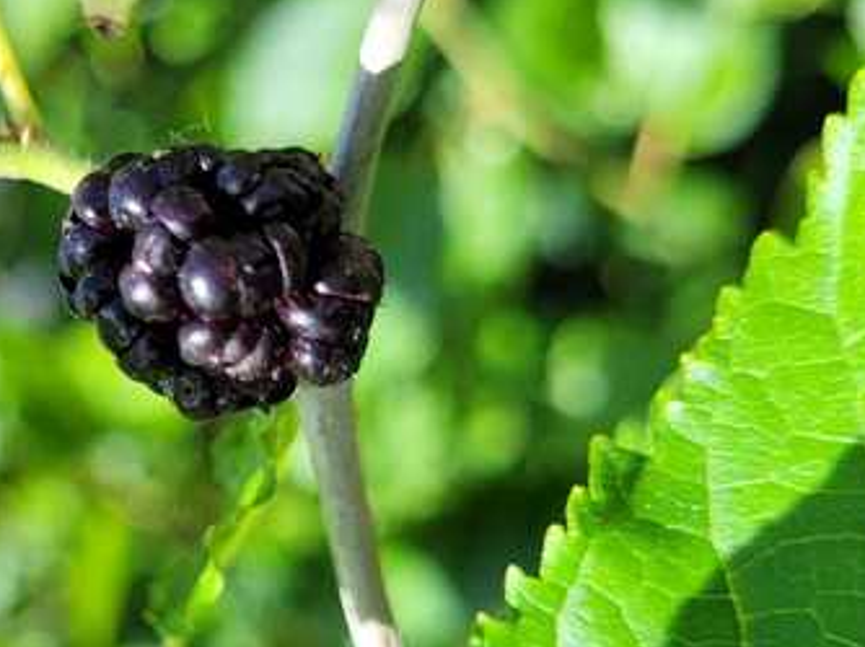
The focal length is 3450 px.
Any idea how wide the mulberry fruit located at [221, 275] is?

~1.3 cm

